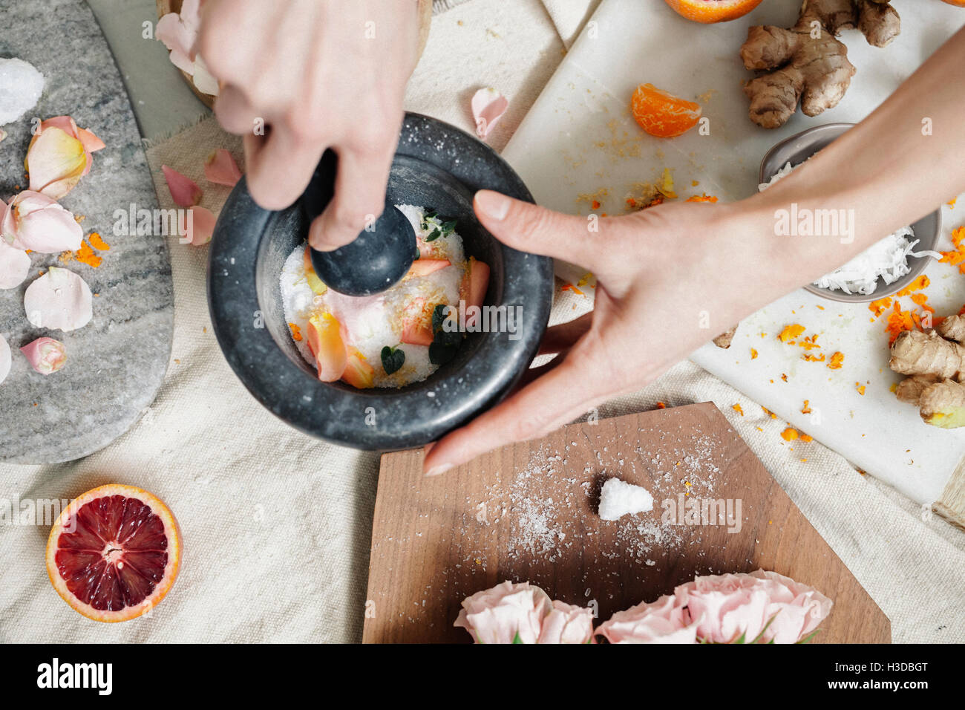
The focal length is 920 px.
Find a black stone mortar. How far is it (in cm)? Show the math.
Pixel: (413, 405)
Opposite edges: (228, 359), (546, 258)
Size in pixels = √((546 − 228)² + (359 − 258)²) = 334 px
Physical size ≈ 13.9 cm
Distance from the camera = focal length × physical size ÷ size in pixels = 920 × 13.9 ÷ 334 = 38.3 cm
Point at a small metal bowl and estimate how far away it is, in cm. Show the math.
Pixel: (810, 148)
Opposite edges: (787, 138), (912, 279)
Size in pixels = √((912 − 787)² + (279 − 138)²) = 188 px
Physical size ≈ 10.1 cm
Distance from the camera = focal length × physical size ÷ size in pixels = 920 × 10.1 ÷ 188 = 49.4 cm
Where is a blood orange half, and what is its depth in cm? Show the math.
Pixel: (114, 552)
Opposite edges: (73, 607), (155, 497)
Size in pixels = √((155 − 73)² + (607 − 497)²) = 137 px
Physical size ≈ 7.2 cm
Distance from the camera = focal length × physical size ÷ size in pixels = 920 × 7.2 ÷ 137 = 48.4 cm
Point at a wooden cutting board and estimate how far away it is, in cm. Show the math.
Pixel: (579, 546)
Opposite edges: (375, 534), (807, 523)
Size in pixels = √((807 − 375)² + (534 − 523)²) = 432 px
Physical size ≈ 23.1 cm
Distance from the camera = focal length × physical size ÷ size in pixels = 920 × 23.1 ÷ 432 = 49.2 cm
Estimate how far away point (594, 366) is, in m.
0.389
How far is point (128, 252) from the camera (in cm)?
50.5
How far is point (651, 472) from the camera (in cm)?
50.1
